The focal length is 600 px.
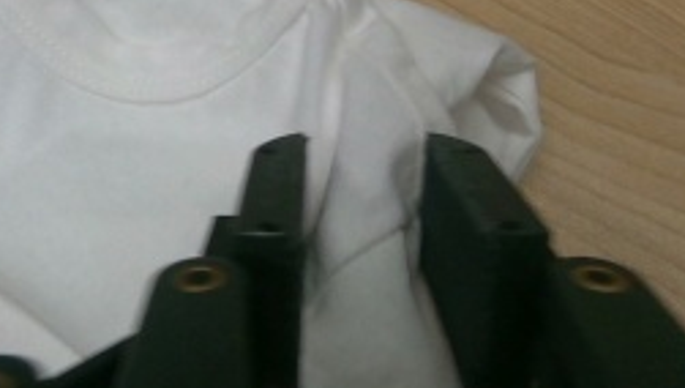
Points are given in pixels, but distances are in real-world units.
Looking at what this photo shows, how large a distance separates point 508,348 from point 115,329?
0.067 m

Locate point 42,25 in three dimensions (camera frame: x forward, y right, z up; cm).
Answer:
(13.7, -7.3, 4.1)

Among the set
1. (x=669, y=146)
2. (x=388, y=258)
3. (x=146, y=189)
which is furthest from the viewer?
(x=669, y=146)

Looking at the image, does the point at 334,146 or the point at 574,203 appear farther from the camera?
the point at 574,203

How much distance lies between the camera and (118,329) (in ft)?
0.340

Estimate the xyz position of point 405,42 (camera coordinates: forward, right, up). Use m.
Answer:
(0.129, 0.014, 0.033)

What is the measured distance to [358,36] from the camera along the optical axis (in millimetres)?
127

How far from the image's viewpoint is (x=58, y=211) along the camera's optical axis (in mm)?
117

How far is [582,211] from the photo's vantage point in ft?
0.456

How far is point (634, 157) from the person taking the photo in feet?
0.472

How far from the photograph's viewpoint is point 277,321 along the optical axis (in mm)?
75

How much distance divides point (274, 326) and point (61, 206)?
0.066 m

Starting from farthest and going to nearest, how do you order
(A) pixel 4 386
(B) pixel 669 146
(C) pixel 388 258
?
(B) pixel 669 146 > (C) pixel 388 258 > (A) pixel 4 386

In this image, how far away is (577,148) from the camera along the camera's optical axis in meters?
0.144

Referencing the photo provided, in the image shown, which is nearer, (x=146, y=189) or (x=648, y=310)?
(x=648, y=310)

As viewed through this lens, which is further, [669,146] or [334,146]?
[669,146]

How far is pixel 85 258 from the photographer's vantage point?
0.112m

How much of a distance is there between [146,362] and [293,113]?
0.072 m

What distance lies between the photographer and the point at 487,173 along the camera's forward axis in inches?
3.44

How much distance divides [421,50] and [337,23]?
2.0 cm

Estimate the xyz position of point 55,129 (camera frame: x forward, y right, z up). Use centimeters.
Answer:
(12.6, -6.3, 1.4)

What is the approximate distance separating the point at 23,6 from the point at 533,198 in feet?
0.431

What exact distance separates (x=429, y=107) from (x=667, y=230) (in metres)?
0.065
